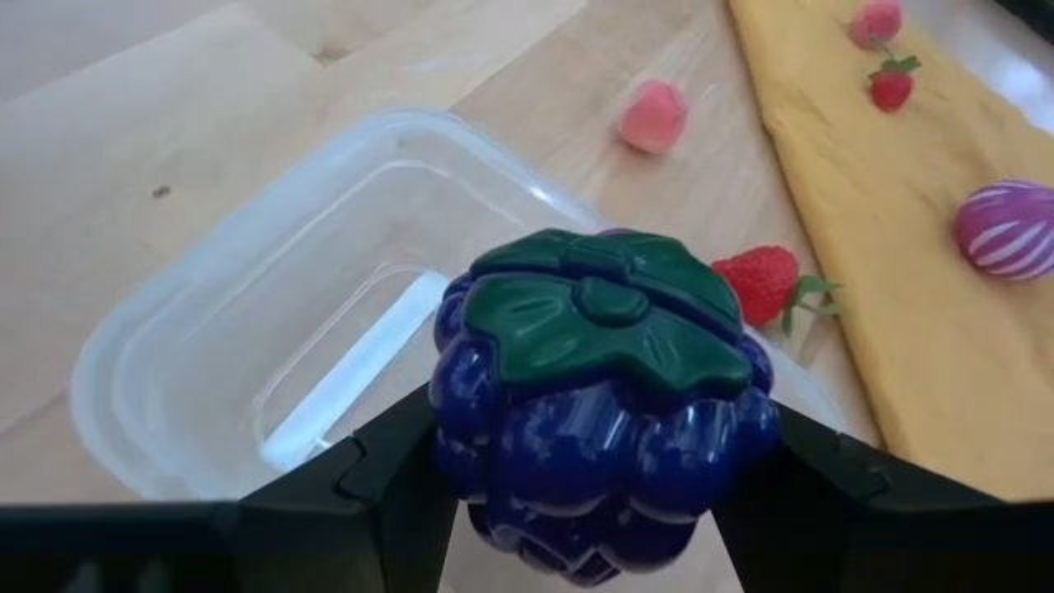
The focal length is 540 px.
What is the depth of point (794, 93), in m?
0.305
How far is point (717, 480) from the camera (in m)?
0.066
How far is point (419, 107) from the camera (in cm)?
22.6
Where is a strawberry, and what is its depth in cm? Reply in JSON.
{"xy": [766, 284], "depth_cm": 21.2}
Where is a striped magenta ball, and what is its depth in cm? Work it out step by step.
Pixel: (1007, 229)
Endpoints: (1003, 182), (1003, 279)
Size in the image = 279 - 182 = 97 px
Actual size: about 5.2 cm
Distance = focal length * actual size / size in the image = 540 * 5.2 / 97 = 28.9 cm
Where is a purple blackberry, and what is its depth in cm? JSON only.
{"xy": [596, 404], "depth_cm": 6.7}
